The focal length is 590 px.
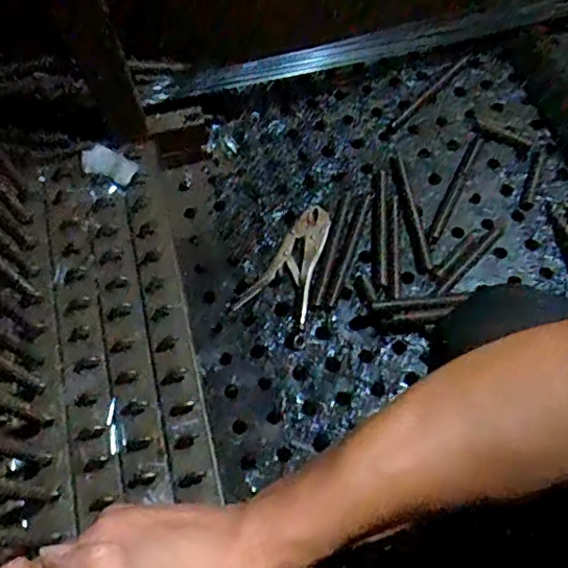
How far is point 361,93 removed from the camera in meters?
1.019

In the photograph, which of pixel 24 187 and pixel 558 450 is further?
pixel 24 187

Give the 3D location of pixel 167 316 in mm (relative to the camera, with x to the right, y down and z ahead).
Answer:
(-159, 45, 804)

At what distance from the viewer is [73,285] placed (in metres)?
0.806

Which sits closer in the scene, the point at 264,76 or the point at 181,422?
the point at 181,422

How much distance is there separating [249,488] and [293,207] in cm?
44.4

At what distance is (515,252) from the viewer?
0.924 metres

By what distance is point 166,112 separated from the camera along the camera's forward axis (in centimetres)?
92.2

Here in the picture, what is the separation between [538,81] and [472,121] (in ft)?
0.472

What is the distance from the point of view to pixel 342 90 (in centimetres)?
102.2

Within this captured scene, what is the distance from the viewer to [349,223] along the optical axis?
37.68 inches

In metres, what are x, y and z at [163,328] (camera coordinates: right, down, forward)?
(-0.162, 0.060, 0.791)

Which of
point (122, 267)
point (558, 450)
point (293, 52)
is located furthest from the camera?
point (293, 52)

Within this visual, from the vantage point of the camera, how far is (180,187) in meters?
0.956

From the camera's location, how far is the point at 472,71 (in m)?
1.005

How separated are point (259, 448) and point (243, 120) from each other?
0.559 m

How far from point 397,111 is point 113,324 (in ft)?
1.974

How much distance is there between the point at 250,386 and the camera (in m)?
0.851

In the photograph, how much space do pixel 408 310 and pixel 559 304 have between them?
0.729 feet

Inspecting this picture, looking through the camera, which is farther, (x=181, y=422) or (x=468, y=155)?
(x=468, y=155)

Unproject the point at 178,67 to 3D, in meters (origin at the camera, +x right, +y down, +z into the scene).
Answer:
(-0.180, -0.367, 0.998)

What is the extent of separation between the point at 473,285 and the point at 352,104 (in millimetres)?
371

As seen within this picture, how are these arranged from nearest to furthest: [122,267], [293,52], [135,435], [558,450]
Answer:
[558,450] < [135,435] < [122,267] < [293,52]
